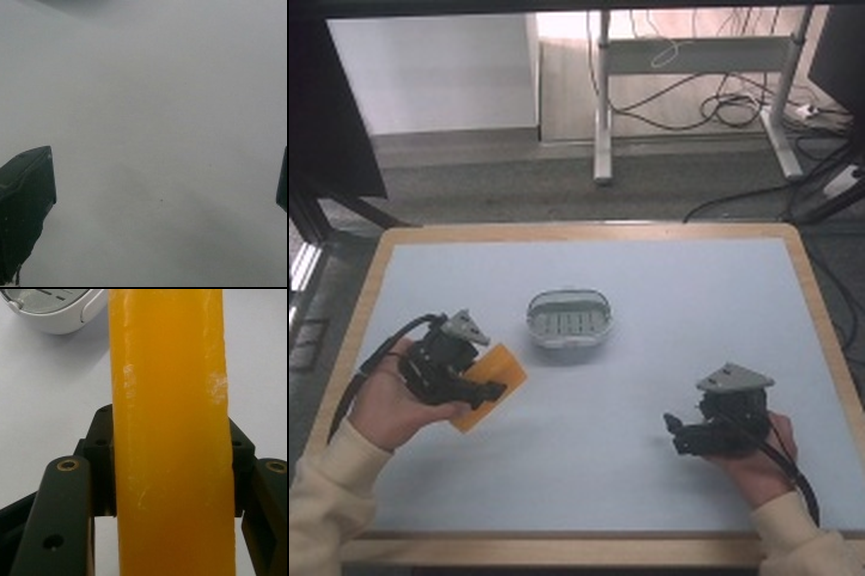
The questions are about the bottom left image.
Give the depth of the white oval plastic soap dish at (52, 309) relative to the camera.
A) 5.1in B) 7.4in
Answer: B
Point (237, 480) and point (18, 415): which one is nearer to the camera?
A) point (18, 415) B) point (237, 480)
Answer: B
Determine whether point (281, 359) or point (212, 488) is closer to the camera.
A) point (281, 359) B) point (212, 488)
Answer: B
